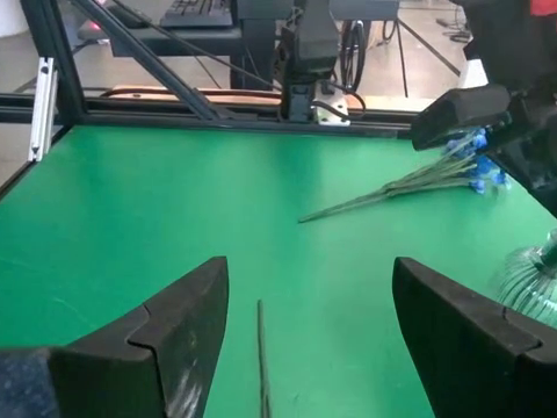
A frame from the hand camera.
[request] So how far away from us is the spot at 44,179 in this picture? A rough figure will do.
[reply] 48 cm
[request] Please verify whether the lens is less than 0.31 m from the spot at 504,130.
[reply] Yes
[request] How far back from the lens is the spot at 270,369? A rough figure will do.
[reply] 29 cm
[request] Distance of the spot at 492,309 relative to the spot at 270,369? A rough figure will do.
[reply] 25 cm
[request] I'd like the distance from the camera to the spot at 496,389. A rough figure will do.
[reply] 6 cm
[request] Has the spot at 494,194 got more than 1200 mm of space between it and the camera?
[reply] No
